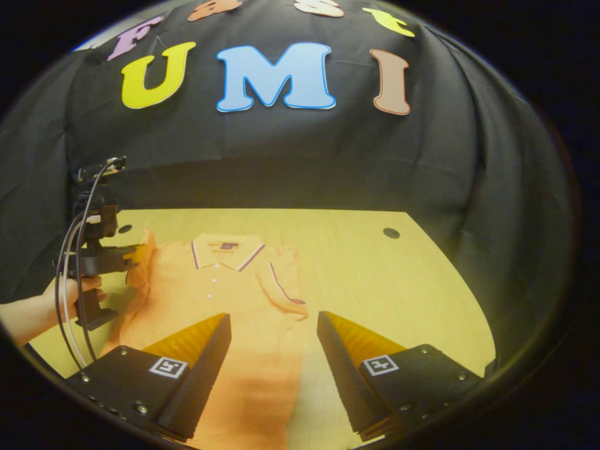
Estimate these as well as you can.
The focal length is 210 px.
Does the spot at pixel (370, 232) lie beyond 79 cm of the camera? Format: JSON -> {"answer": false}
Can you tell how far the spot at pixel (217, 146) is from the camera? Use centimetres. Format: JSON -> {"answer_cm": 51.7}
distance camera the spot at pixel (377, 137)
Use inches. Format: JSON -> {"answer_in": 21.2}
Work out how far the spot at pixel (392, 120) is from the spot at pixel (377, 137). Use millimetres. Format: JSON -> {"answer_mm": 91}
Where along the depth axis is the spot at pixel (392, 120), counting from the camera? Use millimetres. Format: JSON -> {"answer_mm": 504}
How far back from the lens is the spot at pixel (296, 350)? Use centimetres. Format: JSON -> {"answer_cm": 25.0}
